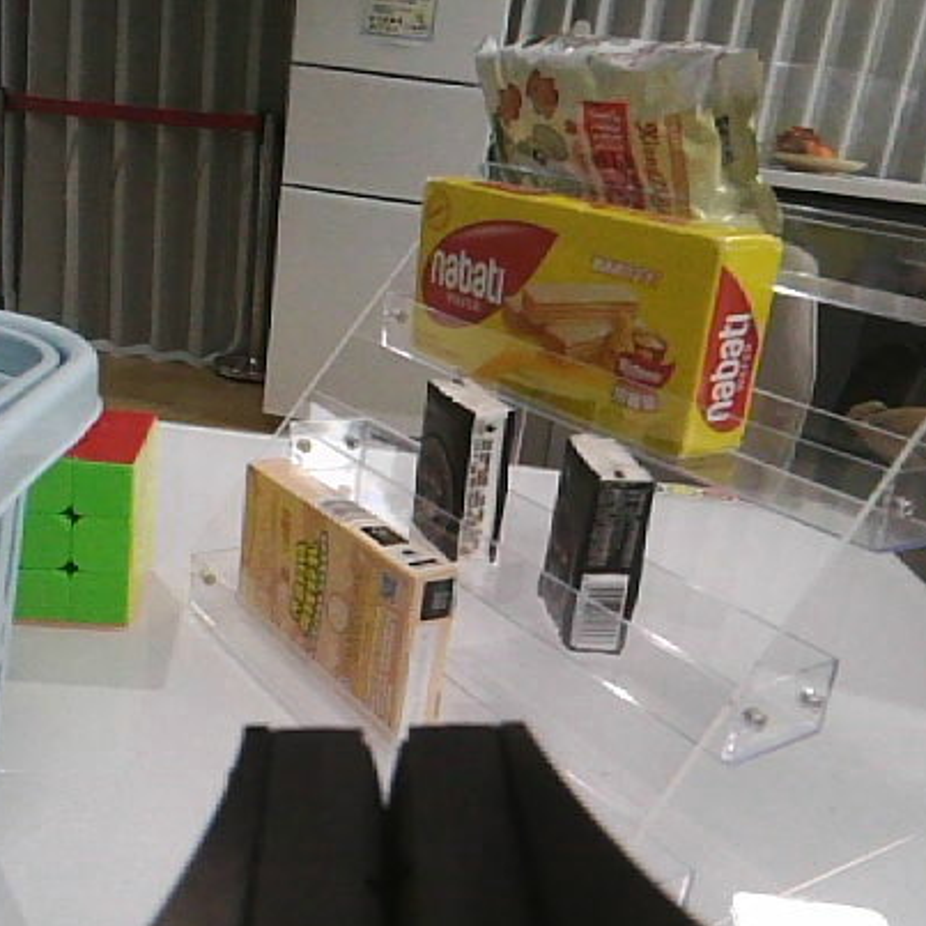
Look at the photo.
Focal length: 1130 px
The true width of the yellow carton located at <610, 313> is 9 cm.
